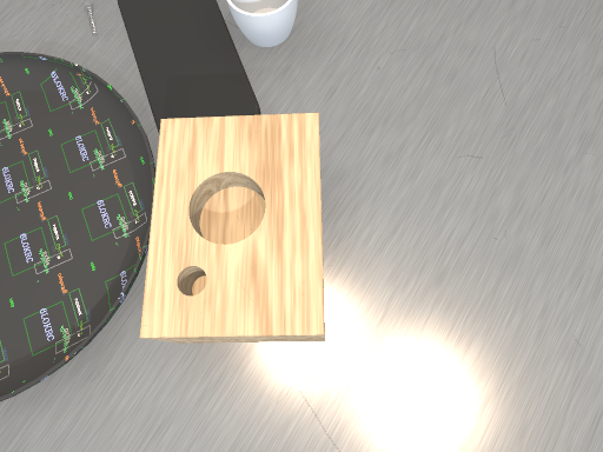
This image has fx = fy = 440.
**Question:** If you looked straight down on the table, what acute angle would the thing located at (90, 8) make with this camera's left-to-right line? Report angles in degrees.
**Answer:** roughly 72 degrees

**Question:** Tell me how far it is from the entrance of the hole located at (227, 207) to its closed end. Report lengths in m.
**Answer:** roughly 0.02 meters

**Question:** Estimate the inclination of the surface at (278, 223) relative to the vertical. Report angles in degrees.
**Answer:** roughly 90 degrees

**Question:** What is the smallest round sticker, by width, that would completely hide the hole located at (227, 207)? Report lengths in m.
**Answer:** roughly 0.04 meters

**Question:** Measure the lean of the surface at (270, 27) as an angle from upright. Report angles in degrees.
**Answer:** roughly 7 degrees

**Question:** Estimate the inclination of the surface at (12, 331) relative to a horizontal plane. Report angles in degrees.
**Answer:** roughly 0 degrees

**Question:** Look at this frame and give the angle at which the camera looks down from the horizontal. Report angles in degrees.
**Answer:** roughly 72 degrees

